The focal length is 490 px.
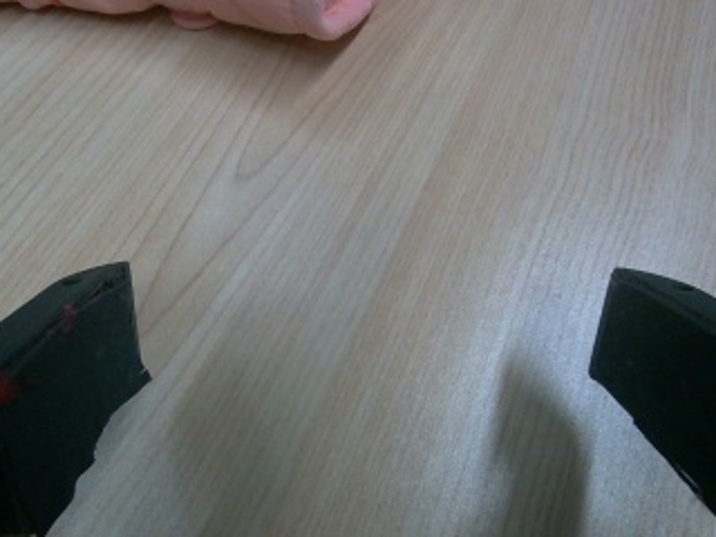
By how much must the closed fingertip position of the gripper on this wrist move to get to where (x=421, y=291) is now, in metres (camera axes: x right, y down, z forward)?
(0.014, -0.001, 0.004)

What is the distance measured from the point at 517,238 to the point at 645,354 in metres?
0.050

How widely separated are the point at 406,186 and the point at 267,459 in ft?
0.250

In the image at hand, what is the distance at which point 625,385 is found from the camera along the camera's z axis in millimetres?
84

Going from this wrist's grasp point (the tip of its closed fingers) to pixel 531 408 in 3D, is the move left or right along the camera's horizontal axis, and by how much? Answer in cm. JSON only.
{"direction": "right", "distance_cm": 3.5}

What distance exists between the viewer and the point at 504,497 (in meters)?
0.097

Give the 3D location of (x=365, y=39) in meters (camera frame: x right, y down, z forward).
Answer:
(0.002, -0.075, 0.158)

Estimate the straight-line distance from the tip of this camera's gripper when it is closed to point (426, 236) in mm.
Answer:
24

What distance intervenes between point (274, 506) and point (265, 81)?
119 millimetres

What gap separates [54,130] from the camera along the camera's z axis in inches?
5.41

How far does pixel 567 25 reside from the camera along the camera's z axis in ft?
0.533

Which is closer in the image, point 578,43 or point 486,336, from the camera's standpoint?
point 486,336

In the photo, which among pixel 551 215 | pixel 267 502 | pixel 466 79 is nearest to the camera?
pixel 267 502

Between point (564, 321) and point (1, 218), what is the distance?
0.481 ft

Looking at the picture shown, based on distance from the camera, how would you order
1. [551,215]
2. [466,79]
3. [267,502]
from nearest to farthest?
[267,502], [551,215], [466,79]

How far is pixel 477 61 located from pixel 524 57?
0.049 ft

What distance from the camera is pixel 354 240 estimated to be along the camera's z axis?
12.3 cm

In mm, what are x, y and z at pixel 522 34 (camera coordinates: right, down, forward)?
(53, -75, 160)

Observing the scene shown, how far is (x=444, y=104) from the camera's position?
0.145 metres

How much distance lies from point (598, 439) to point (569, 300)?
0.031 m

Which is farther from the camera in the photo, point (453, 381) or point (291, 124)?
point (291, 124)

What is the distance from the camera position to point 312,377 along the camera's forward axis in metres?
0.107

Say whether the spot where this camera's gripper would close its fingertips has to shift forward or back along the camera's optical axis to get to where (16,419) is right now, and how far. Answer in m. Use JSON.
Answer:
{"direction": "back", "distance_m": 0.057}

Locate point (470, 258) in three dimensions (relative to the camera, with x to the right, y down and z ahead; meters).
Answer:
(0.027, -0.002, 0.122)

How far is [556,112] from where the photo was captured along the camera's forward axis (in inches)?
5.70

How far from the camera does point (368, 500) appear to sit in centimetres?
9.6
